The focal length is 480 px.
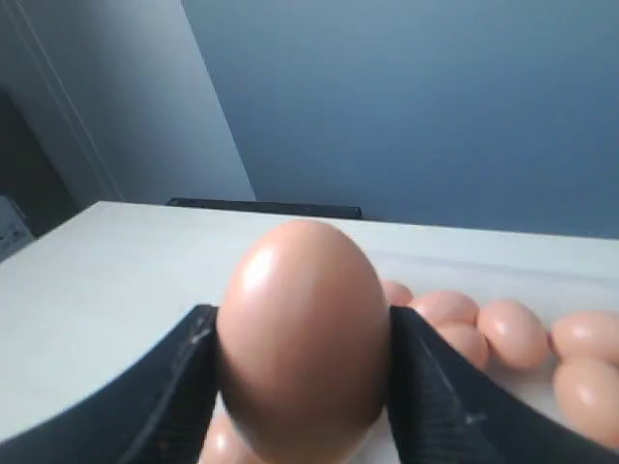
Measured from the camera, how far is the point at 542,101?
689mm

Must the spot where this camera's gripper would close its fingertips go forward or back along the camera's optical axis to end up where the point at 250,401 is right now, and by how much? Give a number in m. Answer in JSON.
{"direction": "back", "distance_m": 0.020}

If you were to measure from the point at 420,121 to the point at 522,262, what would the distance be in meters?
0.422

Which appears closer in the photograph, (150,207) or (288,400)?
(288,400)

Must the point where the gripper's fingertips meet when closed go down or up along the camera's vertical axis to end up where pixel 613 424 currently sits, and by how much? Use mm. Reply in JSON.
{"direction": "down", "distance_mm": 83}

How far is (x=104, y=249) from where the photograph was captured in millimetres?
695

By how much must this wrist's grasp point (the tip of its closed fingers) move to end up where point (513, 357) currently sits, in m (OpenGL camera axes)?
(0.139, -0.067, -0.205)

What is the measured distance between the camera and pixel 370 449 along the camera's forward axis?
1.042 feet

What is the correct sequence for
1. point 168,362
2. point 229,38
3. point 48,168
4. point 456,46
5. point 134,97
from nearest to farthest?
point 168,362
point 456,46
point 229,38
point 134,97
point 48,168

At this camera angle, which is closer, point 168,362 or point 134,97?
point 168,362

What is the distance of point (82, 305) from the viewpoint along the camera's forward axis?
576 millimetres

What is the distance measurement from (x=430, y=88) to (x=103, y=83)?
982 millimetres

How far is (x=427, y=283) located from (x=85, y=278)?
459 millimetres

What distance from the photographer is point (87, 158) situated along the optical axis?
5.359 ft

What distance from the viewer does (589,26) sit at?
23.91 inches

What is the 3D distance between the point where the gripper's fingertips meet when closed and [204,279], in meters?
0.456

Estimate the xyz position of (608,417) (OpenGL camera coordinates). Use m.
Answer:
(0.163, -0.112, -0.260)

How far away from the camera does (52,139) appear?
5.576 feet

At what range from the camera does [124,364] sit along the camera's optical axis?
462 mm

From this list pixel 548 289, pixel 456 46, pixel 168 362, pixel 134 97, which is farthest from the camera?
pixel 134 97

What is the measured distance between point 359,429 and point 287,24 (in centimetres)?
85.0

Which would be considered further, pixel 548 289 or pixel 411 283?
pixel 411 283

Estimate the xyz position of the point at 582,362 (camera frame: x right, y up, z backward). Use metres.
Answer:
(0.171, -0.094, -0.300)

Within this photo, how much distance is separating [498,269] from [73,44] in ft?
4.442

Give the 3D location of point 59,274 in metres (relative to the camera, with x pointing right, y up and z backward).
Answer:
(-0.343, -0.086, -0.665)

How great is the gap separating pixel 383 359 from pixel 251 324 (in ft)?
0.100

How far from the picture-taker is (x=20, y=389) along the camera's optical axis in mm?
469
